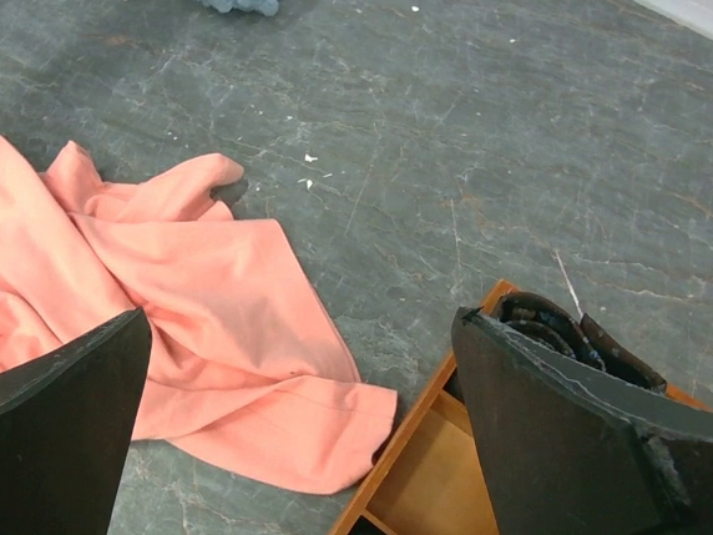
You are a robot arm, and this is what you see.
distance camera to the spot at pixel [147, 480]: 34.4 centimetres.
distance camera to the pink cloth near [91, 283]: 36.0 centimetres.
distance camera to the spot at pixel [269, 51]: 49.5 centimetres.
